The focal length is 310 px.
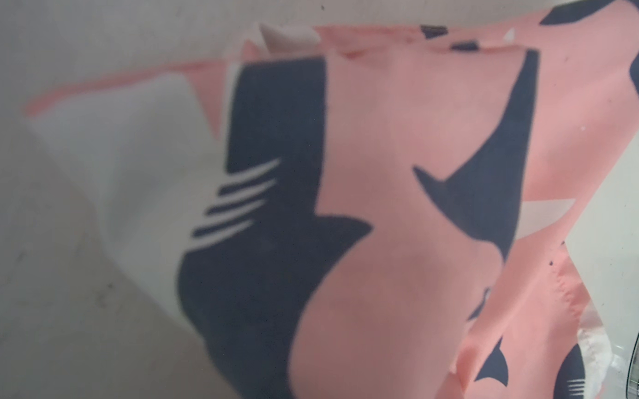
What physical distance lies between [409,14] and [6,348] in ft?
0.40

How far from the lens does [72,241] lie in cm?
6.6

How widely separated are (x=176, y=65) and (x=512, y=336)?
172 mm

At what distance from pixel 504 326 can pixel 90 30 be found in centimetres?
16.2

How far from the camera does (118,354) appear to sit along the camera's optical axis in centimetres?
7.2

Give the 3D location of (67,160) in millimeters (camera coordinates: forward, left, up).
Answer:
(64, 47, 7)

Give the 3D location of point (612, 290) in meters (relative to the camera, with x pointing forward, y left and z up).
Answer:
(0.286, -0.300, -0.087)

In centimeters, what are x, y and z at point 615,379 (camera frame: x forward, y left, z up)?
(37.1, -39.7, -22.6)

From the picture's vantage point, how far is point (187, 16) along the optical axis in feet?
0.23

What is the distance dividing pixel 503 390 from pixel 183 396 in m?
0.14

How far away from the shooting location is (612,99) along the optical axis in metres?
0.11

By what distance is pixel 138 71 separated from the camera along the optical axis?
0.07 m

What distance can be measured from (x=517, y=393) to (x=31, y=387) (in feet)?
0.61

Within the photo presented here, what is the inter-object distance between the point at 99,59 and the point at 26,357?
0.178 ft

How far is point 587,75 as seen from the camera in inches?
4.10

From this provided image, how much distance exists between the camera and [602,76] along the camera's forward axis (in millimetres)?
106

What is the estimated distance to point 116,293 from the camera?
0.233 ft

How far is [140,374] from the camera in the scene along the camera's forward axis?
75 mm
